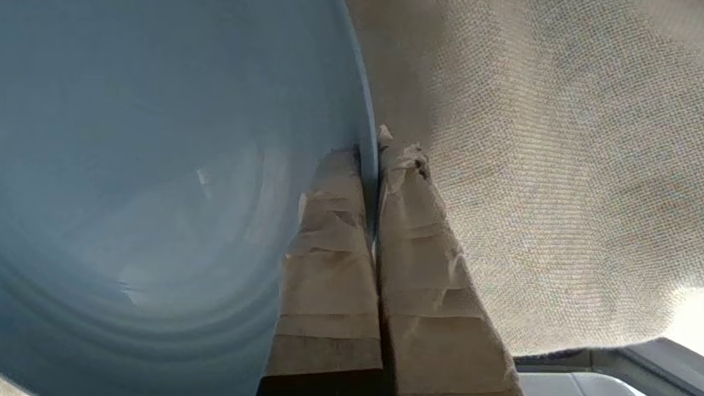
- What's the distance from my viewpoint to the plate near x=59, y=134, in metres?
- 0.178 metres
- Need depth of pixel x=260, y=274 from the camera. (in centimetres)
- 17.5 centimetres
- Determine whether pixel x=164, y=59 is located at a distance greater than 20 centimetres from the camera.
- No
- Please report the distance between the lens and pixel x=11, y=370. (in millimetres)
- 182 millimetres
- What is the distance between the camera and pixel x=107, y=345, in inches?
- 7.5 inches
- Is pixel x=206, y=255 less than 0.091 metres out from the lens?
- No
